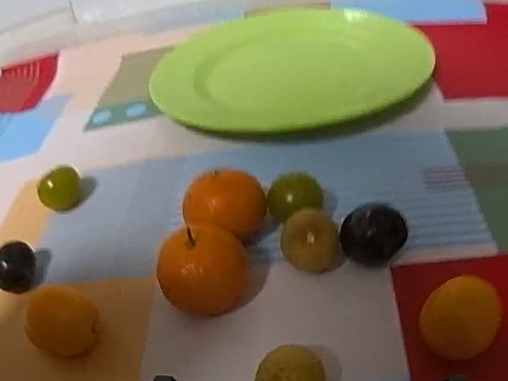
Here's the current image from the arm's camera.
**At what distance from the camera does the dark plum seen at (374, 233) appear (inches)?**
Somewhere near 8.0 inches.

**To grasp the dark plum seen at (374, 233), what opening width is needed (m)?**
0.031 meters or so.

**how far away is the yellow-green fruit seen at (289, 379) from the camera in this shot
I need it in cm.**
Roughly 16.1 centimeters.

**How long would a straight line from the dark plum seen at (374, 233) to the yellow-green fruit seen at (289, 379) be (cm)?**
Best guess: 7.6 centimeters.

